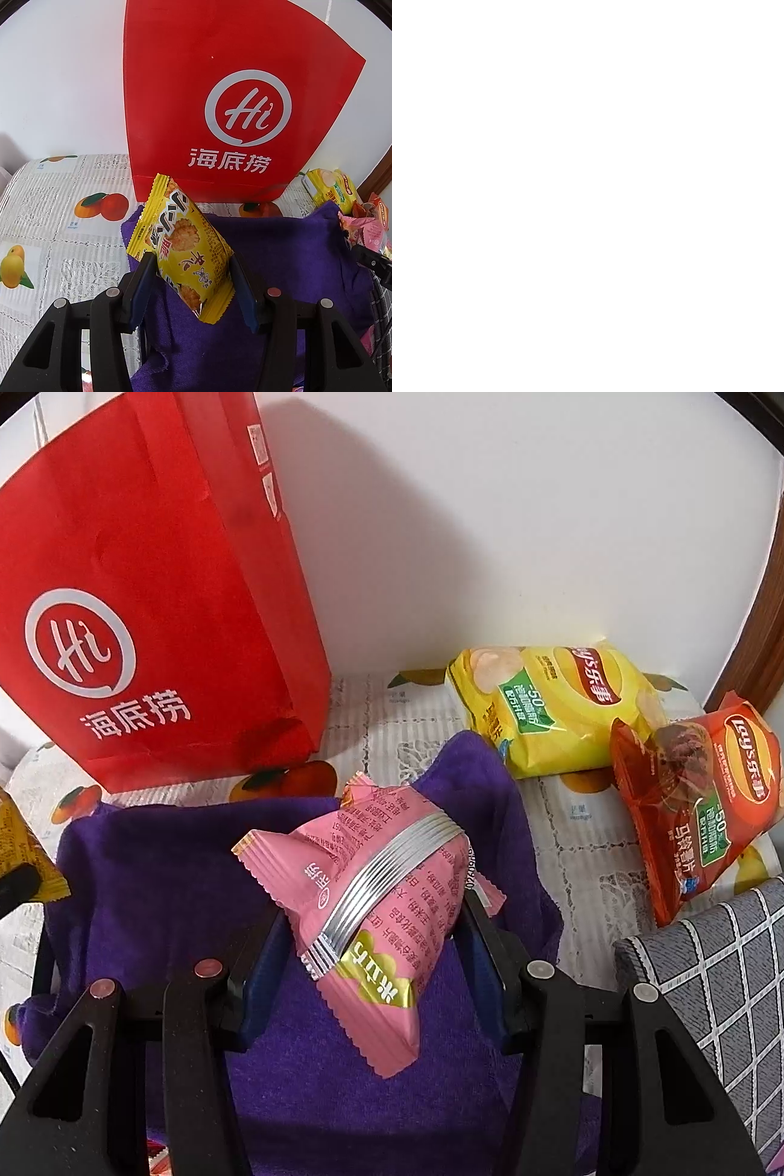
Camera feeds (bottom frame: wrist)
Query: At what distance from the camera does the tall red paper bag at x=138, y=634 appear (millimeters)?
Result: ~148 millimeters
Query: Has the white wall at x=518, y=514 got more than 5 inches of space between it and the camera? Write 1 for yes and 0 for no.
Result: 1
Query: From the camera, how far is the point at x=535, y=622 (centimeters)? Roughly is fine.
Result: ~29 centimeters
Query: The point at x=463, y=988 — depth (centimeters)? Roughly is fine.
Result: ~17 centimeters
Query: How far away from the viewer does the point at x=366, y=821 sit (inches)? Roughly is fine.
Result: ~4 inches
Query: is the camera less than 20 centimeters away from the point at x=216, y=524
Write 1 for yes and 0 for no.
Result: 1
